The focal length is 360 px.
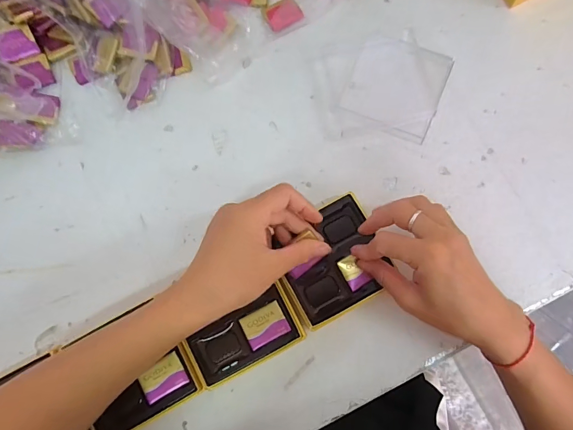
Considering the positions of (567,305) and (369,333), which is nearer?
(369,333)

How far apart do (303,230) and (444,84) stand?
22.5 centimetres

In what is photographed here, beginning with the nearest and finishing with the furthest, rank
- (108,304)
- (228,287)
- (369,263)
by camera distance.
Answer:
1. (228,287)
2. (369,263)
3. (108,304)

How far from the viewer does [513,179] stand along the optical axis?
0.354m

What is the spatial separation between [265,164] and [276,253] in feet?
0.444

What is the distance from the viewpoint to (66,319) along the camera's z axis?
1.219 feet

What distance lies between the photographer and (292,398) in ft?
1.084

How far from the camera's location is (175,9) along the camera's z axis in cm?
38.4

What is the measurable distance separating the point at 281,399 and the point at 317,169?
0.753ft

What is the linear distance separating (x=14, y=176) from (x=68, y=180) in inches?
2.30

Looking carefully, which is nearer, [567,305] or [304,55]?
[304,55]

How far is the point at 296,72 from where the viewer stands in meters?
0.413

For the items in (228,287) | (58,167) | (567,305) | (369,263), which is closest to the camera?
(228,287)

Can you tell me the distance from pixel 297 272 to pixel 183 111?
222mm

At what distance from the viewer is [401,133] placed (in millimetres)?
378

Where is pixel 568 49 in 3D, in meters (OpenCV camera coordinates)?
(0.314, -0.183, 0.387)

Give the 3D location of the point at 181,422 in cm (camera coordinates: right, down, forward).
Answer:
(-9.6, 19.4, 33.7)

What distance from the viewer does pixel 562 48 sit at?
388mm

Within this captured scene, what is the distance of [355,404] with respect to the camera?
0.322 m

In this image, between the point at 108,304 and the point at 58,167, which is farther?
the point at 58,167

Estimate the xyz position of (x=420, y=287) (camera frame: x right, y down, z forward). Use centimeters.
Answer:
(10.5, 5.7, 27.0)

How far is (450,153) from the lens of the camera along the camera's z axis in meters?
0.371

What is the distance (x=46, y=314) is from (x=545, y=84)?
0.569 m
